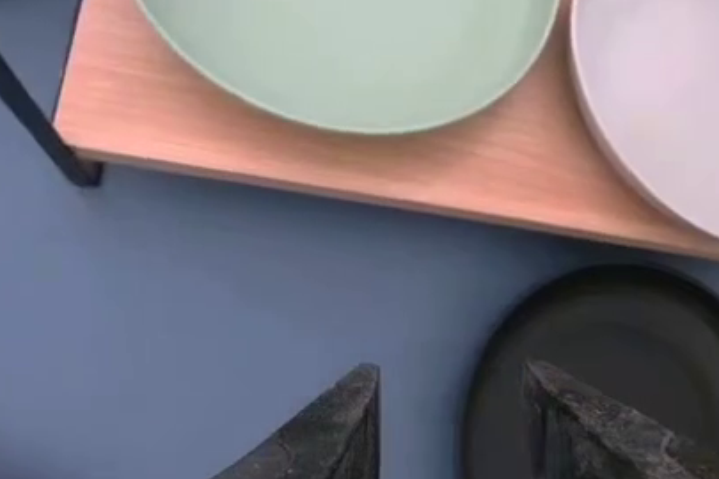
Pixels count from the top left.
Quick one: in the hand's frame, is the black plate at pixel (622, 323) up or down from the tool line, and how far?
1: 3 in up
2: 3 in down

2: 3 in down

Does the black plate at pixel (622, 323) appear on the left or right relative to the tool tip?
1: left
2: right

2: right

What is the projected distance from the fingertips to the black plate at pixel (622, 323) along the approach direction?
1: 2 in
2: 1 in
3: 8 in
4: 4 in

3: 8 in

